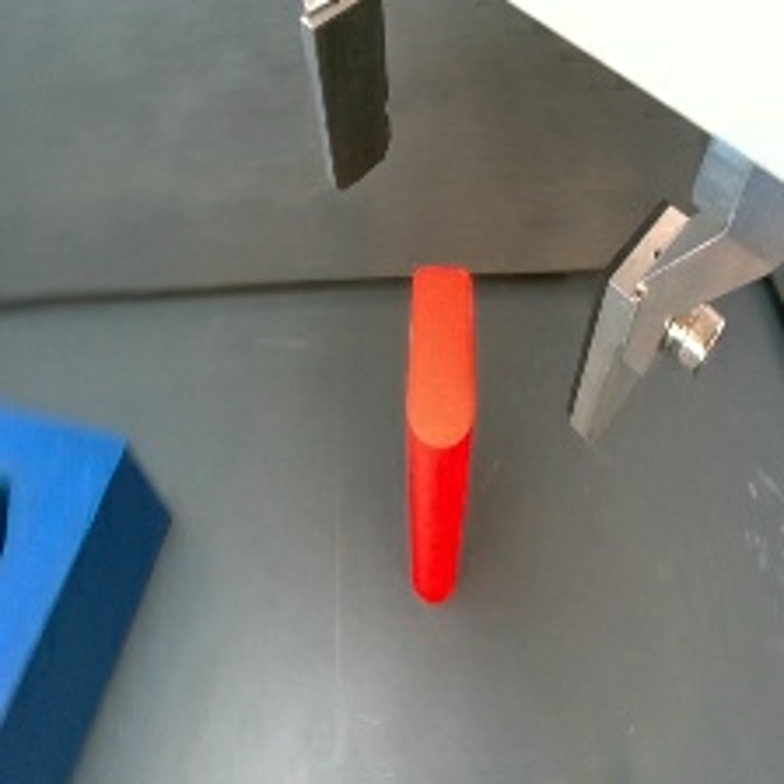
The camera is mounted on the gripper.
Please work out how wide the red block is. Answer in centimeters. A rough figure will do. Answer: 2
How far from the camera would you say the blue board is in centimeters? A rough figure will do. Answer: 19
